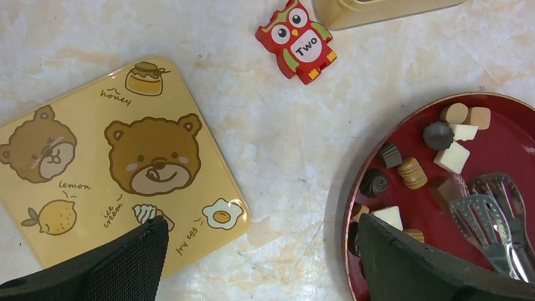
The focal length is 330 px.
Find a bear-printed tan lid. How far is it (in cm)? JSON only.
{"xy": [107, 161], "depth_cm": 28.3}
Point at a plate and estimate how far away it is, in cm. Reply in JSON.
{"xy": [521, 148], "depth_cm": 37.7}
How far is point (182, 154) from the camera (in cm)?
29.5
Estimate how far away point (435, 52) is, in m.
0.35
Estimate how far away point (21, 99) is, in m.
0.28
